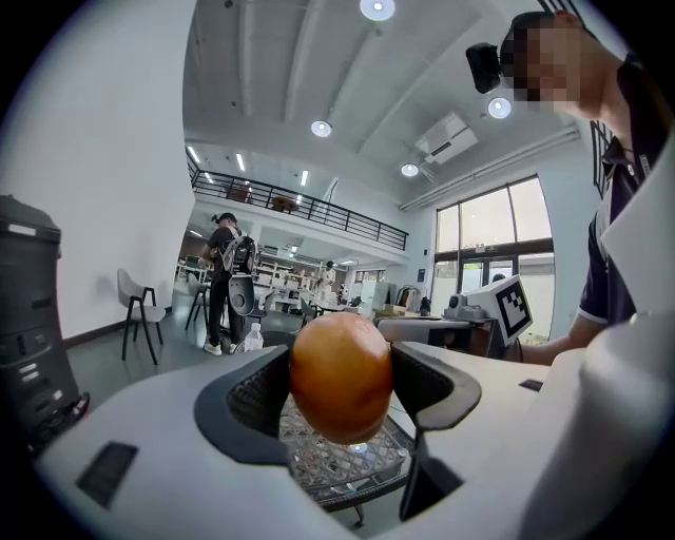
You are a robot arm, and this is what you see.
What is the depth value of the point at 211,353? In meters, please.
Answer: 1.48 m
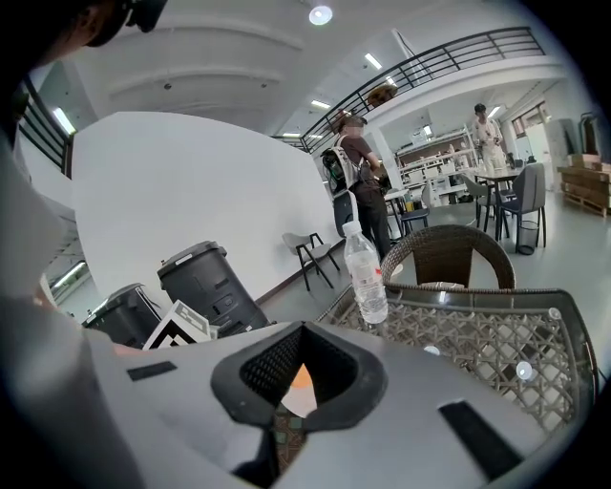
What is the depth value of the point at 249,210? In meters, please.
Answer: 1.81 m
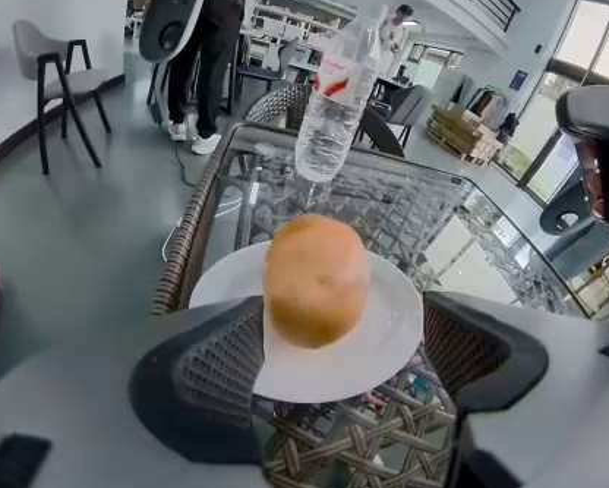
What is the depth value of the point at 432,142? In meters, please.
Answer: 3.19 m
